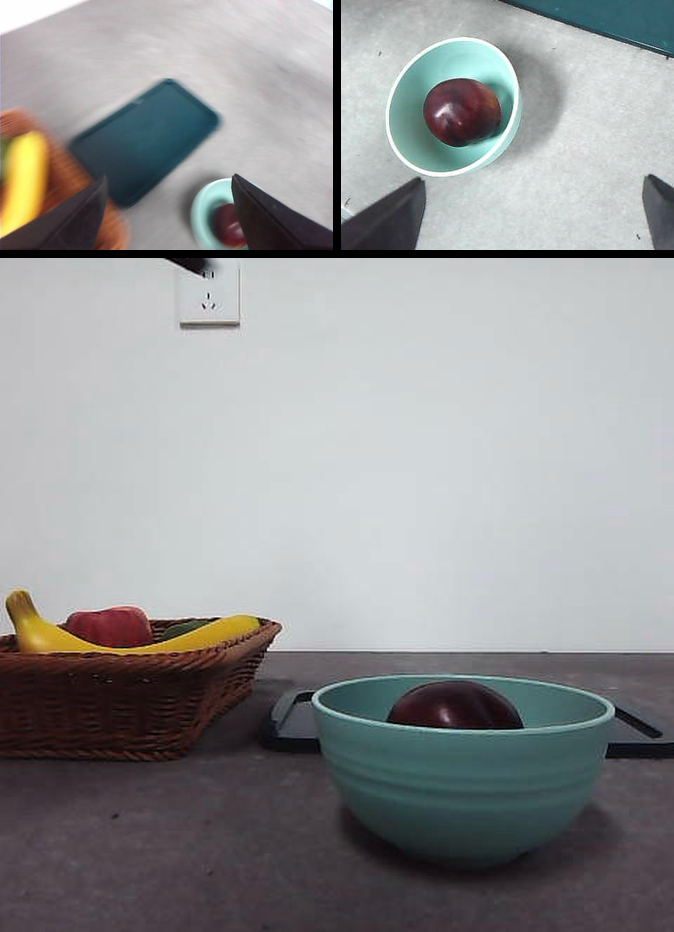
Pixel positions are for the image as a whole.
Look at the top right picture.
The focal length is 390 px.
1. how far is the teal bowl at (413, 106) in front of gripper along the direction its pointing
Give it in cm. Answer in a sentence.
Ignoring sideways offset, the teal bowl at (413, 106) is ahead of the fingertips along the gripper's pointing direction by 23.2 centimeters.
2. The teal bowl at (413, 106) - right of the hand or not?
no
